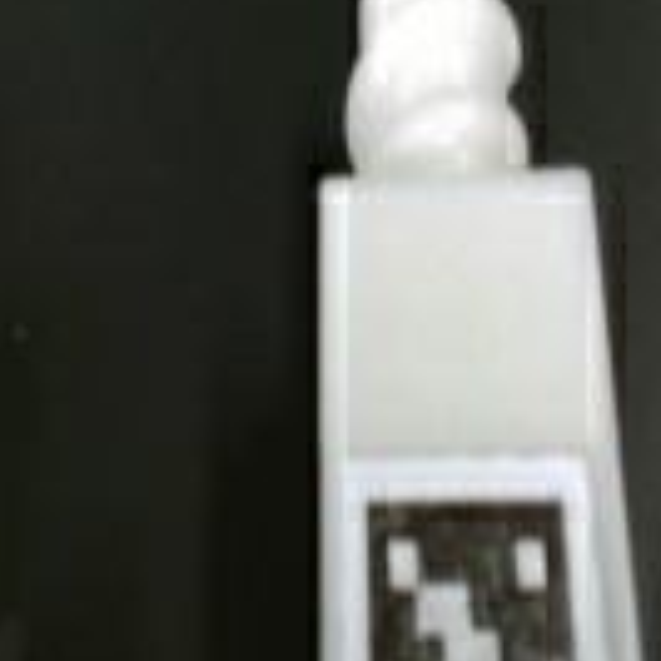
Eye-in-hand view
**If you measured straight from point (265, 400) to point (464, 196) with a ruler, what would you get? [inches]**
Roughly 1.6 in in a straight line.

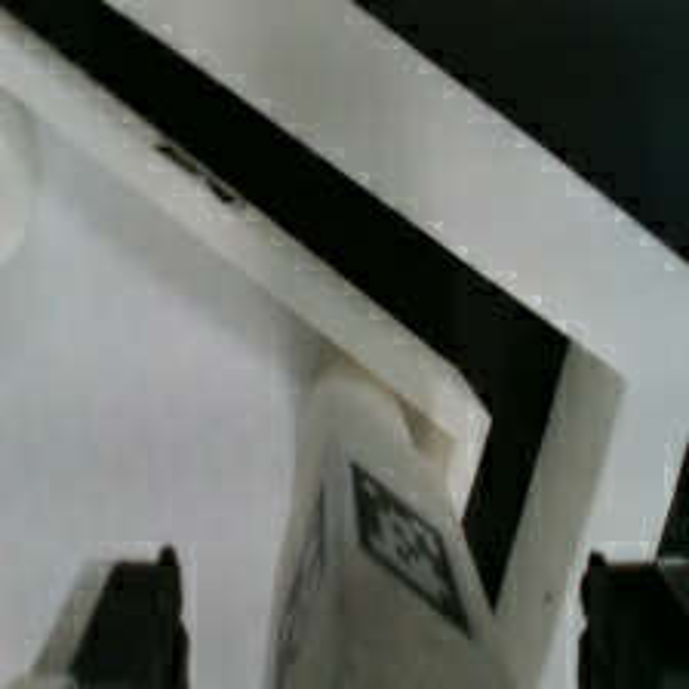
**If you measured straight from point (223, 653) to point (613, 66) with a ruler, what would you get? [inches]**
Roughly 6.1 in in a straight line.

